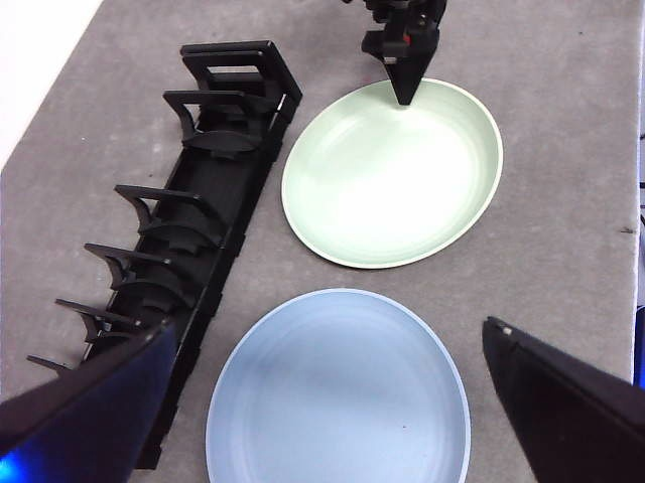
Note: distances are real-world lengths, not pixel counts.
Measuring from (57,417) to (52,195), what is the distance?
633 millimetres

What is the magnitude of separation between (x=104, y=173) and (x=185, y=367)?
55.6 centimetres

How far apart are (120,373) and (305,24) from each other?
1.851 feet

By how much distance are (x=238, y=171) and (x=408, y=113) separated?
0.609 ft

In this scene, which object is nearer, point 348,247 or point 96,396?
point 96,396

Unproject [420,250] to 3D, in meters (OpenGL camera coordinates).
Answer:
(0.077, -0.007, -0.388)

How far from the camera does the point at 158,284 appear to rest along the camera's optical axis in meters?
0.432

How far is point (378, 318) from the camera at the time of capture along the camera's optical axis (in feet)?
1.195

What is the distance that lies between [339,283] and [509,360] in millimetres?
309

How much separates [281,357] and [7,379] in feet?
1.083

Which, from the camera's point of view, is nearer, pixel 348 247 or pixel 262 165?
pixel 348 247

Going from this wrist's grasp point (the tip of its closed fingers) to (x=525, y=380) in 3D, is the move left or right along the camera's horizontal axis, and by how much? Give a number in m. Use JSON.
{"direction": "right", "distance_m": 0.039}

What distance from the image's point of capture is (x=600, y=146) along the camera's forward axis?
37.2cm

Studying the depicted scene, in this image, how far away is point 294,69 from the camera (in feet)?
1.766

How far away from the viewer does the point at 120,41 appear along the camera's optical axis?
69.7 cm

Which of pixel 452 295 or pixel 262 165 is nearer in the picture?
pixel 452 295

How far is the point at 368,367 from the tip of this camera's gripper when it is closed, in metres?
0.239

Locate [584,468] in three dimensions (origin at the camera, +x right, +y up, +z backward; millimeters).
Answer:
(36, -32, -65)

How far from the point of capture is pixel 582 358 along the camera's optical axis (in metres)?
0.317

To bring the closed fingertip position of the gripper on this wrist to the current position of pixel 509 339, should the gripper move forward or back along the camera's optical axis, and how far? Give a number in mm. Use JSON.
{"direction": "back", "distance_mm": 35}

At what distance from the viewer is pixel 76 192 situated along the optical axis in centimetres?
58.6

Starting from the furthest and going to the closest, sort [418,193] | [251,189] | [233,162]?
1. [233,162]
2. [251,189]
3. [418,193]

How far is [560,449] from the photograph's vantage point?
0.232 feet

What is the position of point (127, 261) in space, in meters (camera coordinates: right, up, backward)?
(-0.183, -0.017, -0.414)

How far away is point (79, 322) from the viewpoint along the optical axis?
492 millimetres

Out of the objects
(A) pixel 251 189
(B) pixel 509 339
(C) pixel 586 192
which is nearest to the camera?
(B) pixel 509 339

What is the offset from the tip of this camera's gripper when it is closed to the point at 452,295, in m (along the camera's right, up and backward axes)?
(0.097, -0.015, -0.232)
